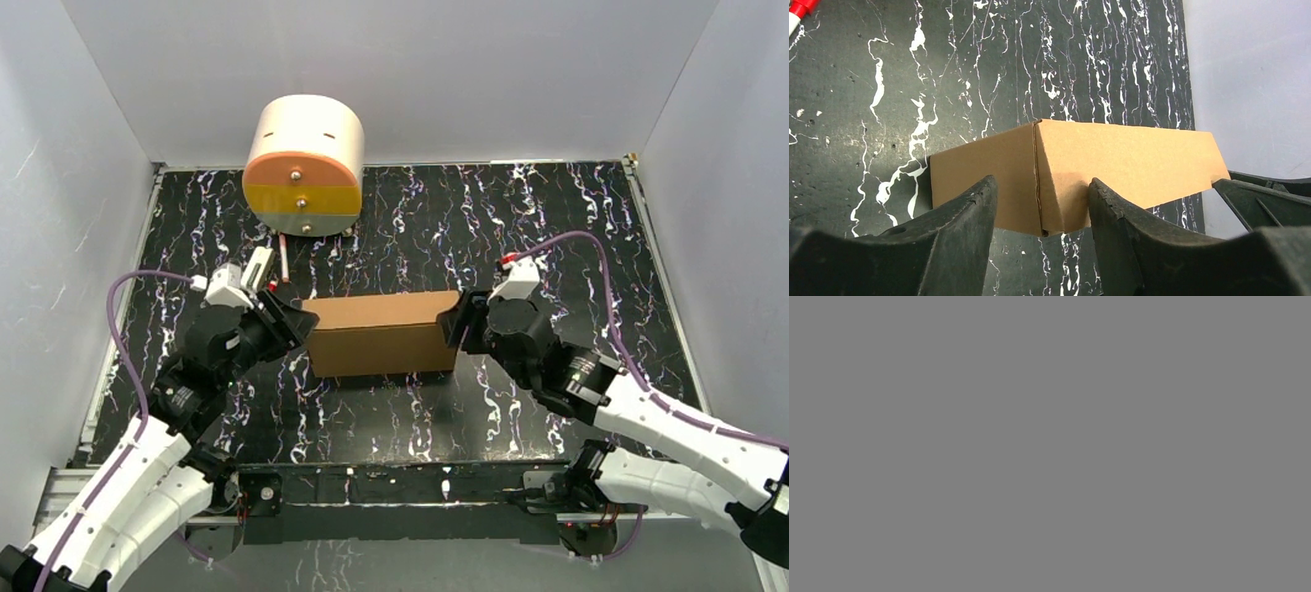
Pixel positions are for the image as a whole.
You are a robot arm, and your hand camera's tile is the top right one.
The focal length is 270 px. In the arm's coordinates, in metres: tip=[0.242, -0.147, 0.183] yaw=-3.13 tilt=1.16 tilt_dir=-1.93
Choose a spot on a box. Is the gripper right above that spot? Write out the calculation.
Box: pixel (1085, 170)
Spot straight below the gripper: (1041, 182)
Gap right in the picture ≈ 0.024 m
Gap up in the picture ≈ 0.007 m
Picture right, in the arm's axes = (cos(yaw), sin(yaw)) = (cos(-3.13), sin(-3.13)) = (-1.000, -0.012)
Picture up, in the arm's axes = (-sin(yaw), cos(yaw)) = (0.012, -1.000)
Move = gap right × picture right + gap up × picture up = 0.024 × (-1.000, -0.012) + 0.007 × (0.012, -1.000) = (-0.024, -0.007) m
New position = tip + move = (0.242, -0.147) + (-0.024, -0.007) = (0.218, -0.154) m
Length of the move = √((-0.024)² + (-0.007)²) = 0.025 m
Lined up (within 0.02 m)? 0.025 ≥ 0.02, so no
